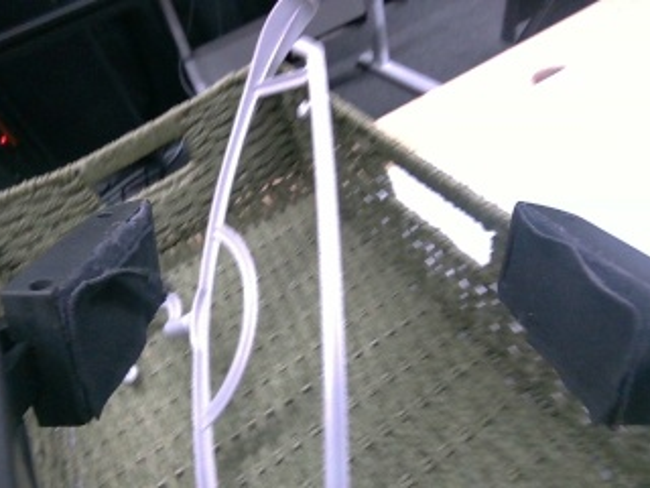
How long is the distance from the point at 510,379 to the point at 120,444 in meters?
0.236

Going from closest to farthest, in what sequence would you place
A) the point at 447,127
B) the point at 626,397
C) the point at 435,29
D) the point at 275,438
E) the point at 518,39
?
1. the point at 626,397
2. the point at 275,438
3. the point at 447,127
4. the point at 518,39
5. the point at 435,29

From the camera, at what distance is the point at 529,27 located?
1367mm

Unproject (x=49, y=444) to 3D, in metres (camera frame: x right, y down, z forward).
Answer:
(-0.168, 0.122, 0.258)

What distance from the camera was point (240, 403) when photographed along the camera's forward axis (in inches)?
10.61

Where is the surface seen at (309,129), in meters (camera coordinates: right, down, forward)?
(-0.013, -0.092, 0.355)

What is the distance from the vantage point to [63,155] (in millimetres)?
1460

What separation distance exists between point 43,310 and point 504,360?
0.242m

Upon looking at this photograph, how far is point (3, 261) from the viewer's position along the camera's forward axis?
30.8cm

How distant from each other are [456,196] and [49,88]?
153.7cm

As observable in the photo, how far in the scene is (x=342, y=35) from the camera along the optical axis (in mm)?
2119

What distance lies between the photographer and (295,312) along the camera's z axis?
1.017ft

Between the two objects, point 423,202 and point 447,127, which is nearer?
point 423,202

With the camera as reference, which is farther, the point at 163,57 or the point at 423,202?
the point at 163,57

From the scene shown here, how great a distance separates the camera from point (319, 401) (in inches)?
10.32

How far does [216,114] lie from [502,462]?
29.4 cm

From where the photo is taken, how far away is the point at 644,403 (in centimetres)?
7.3
